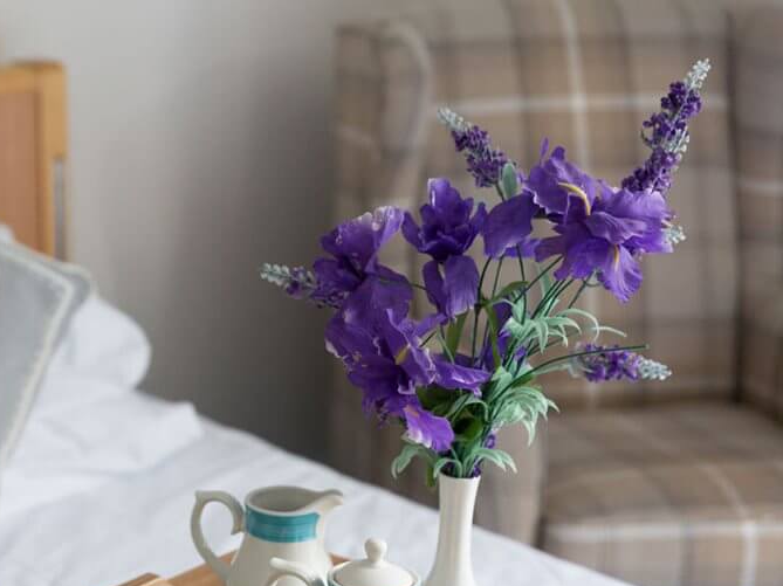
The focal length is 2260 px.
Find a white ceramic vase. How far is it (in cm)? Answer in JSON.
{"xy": [452, 558], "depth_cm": 163.7}
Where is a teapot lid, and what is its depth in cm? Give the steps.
Location: (373, 573)
Endpoints: (336, 570), (413, 578)
Size in pixels = √((413 − 336)² + (578 − 570)²) = 77 px
Actual size ≈ 5.2 cm
Depth = focal length × actual size / size in pixels = 2260 × 5.2 / 77 = 152.6 cm
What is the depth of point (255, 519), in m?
1.636
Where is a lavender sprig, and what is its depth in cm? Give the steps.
Location: (668, 132)
Endpoints: (643, 191), (701, 60)
Size in pixels = √((701 − 643)² + (191 − 60)²) = 143 px
Actual size ≈ 9.4 cm
Depth = focal length × actual size / size in pixels = 2260 × 9.4 / 143 = 148.6 cm
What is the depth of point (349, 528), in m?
2.117
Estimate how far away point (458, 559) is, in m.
1.635
